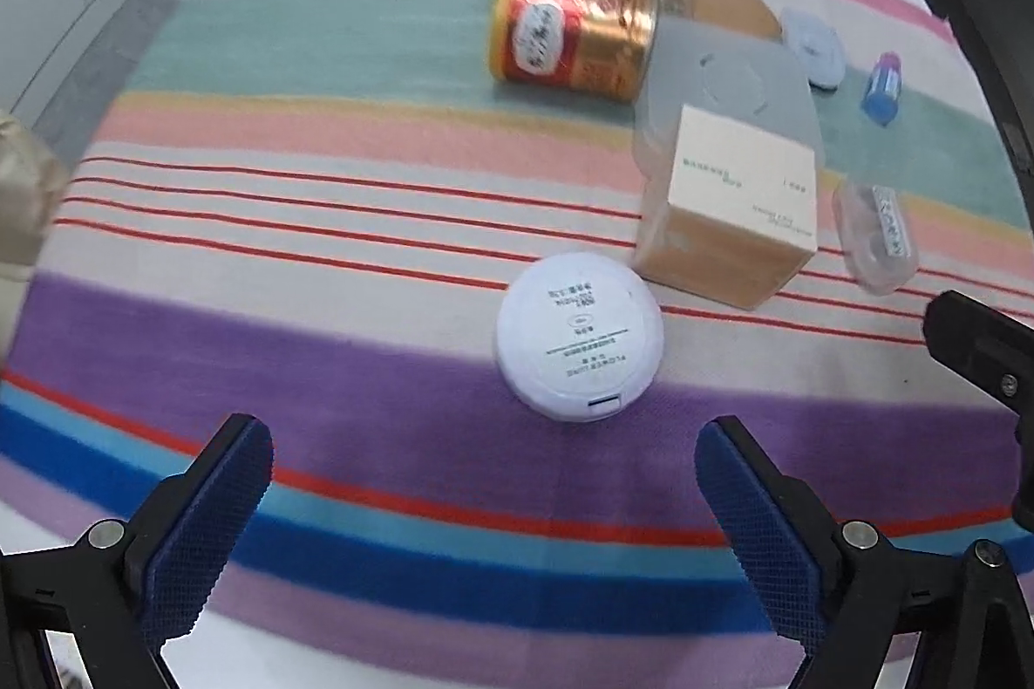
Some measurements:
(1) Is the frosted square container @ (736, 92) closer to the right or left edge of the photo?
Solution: right
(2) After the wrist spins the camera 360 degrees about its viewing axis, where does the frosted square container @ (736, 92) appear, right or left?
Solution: right
